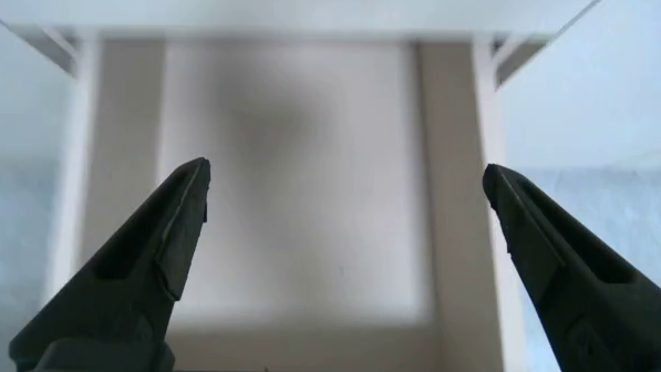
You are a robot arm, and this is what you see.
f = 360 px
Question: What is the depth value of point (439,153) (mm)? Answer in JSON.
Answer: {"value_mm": 384}

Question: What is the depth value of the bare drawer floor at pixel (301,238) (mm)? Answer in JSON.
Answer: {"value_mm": 405}

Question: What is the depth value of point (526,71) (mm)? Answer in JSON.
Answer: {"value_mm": 355}

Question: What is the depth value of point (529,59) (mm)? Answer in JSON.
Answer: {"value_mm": 333}

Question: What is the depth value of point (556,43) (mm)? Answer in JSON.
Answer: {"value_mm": 310}

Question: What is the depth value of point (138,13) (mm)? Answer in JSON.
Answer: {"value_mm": 245}

